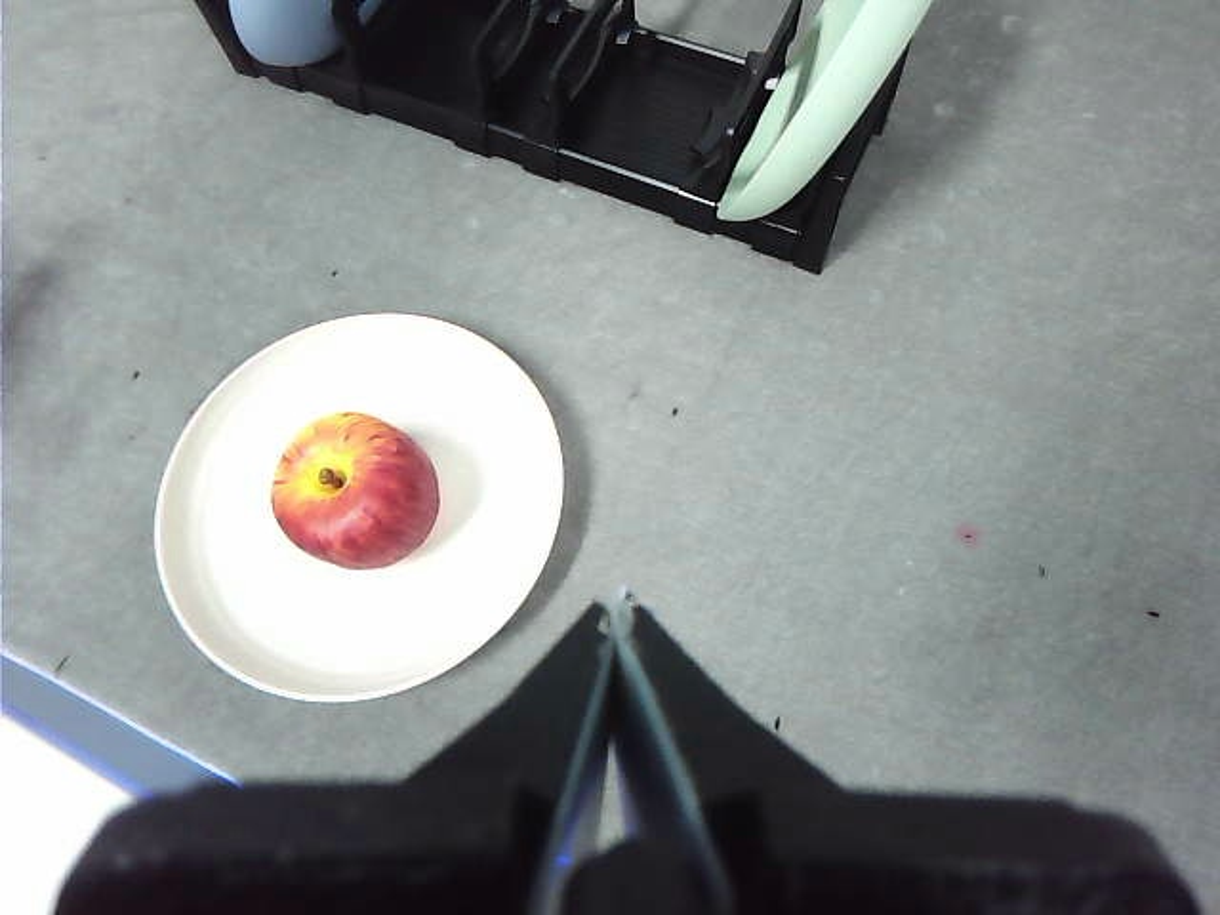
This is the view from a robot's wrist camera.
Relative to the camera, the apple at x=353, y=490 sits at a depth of 15.1 in.
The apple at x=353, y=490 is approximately 2.9 in in width.
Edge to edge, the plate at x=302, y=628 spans 8.0 in.
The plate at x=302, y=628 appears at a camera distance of 16.5 in.
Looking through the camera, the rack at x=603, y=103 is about 21.1 in away.
